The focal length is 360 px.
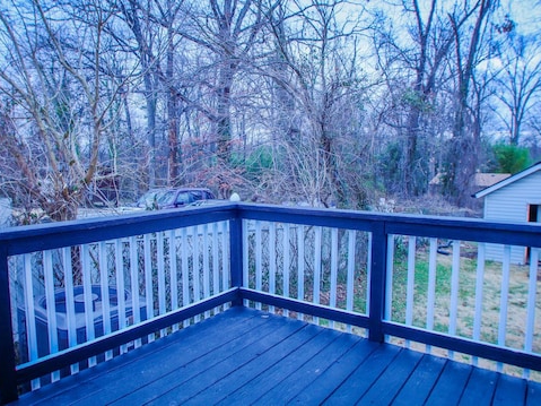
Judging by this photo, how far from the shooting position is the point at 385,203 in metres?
7.69

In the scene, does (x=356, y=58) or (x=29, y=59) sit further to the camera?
(x=356, y=58)

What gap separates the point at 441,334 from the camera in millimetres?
2381

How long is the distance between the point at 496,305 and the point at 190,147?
7.04 meters

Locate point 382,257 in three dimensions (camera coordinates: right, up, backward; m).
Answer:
(0.75, -0.36, -2.49)

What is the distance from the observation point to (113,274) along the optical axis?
183 inches

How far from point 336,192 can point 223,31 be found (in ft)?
11.1

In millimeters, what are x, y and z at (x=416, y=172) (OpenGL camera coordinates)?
(3773, 796, -9724)

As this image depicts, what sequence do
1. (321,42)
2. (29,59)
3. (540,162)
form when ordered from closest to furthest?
1. (29,59)
2. (321,42)
3. (540,162)

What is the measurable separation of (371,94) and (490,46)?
6117 mm

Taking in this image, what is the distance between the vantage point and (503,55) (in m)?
10.1

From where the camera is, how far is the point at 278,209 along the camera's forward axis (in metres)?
2.92

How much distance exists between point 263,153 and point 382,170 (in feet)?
9.90

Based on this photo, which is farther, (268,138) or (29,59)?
(268,138)

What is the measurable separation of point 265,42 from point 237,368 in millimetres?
5292

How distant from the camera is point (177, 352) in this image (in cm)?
237

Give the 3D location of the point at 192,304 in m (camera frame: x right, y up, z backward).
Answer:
(-0.62, -0.80, -2.80)

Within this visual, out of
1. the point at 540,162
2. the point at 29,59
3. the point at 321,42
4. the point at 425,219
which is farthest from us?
the point at 540,162

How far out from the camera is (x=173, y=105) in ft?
23.6

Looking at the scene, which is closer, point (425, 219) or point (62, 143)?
point (425, 219)

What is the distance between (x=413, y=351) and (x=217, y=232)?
1676mm

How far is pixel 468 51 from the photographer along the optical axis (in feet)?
34.4

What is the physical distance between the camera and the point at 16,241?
1.74 m
